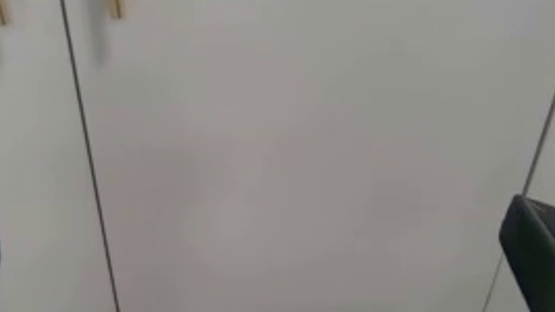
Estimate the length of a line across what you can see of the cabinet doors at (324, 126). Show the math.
Physical size ≈ 38.8 cm
Edges: (90, 126), (539, 126)
Size in the image = 539 − 90 = 449 px
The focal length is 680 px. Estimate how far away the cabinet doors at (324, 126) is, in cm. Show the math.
Distance = focal length × physical size ÷ size in the image = 680 × 38.8 ÷ 449 = 58.8 cm
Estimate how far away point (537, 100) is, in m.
0.577
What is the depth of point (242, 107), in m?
0.550
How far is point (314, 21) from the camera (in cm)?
50.9
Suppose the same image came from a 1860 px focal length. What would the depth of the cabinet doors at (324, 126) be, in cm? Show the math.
Distance = focal length × physical size ÷ size in the image = 1860 × 38.8 ÷ 449 = 160.7 cm
